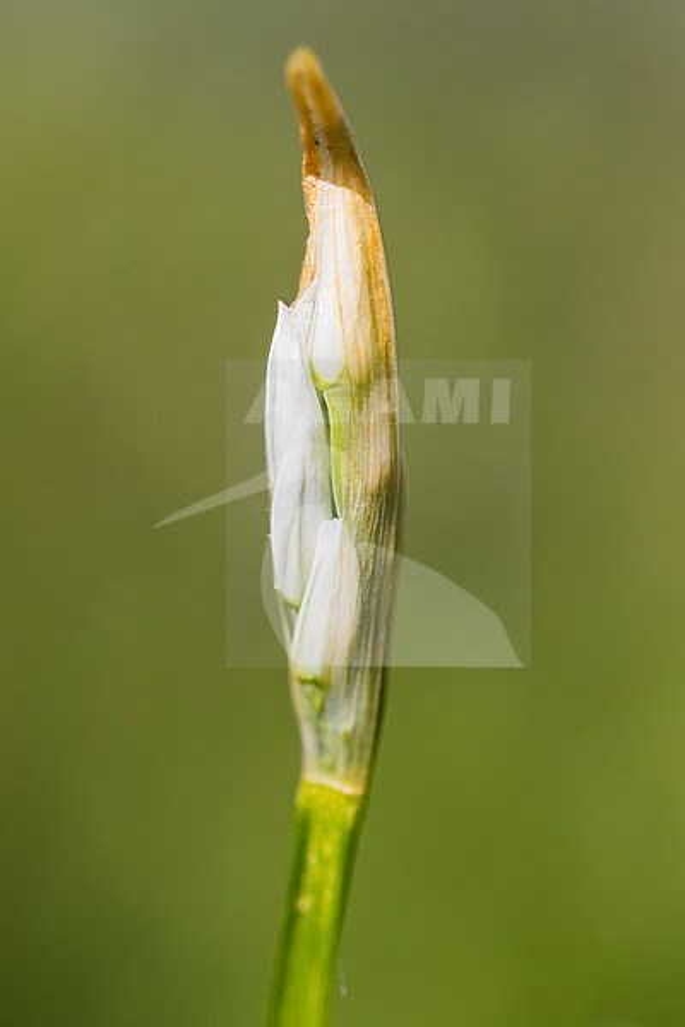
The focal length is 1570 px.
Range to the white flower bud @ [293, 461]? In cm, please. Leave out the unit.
7.4
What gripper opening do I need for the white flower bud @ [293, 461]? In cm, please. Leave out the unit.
0.3
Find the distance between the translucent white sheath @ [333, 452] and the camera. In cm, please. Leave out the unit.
7.3
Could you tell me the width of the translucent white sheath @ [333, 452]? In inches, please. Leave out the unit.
0.2
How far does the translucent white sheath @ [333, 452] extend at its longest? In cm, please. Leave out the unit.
3.5
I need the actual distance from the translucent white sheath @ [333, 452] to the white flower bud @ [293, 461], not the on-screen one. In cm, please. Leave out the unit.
0.2
